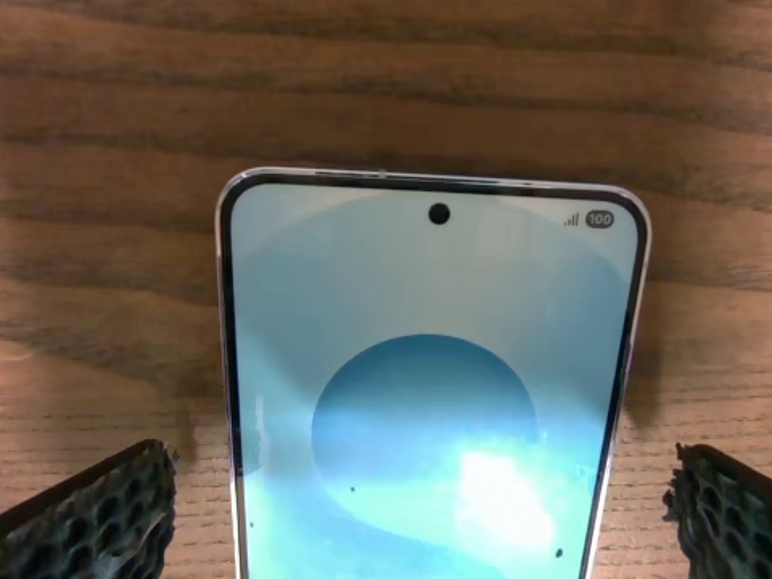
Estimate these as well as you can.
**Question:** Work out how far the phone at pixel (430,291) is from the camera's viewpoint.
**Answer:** 8.7 cm.

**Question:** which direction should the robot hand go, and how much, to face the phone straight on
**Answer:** 0.2 cm to the right, 3.4 cm up.

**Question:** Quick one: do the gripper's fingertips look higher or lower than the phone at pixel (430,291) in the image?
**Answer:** Lower.

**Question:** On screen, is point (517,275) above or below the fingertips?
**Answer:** Above.

